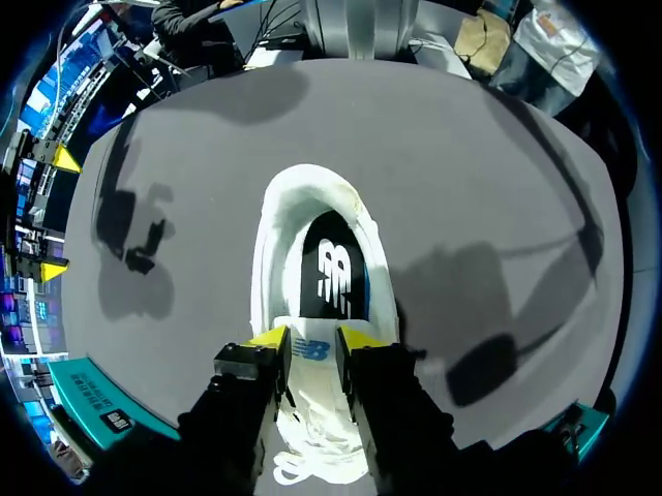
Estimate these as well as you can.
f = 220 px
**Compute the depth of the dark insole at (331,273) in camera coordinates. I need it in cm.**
15.8

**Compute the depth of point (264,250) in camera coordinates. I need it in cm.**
13.1

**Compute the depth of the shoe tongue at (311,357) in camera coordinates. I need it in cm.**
11.5

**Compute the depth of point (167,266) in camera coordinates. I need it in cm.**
22.9

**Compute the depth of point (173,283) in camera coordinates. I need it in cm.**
22.4

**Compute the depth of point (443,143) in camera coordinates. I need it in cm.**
21.4

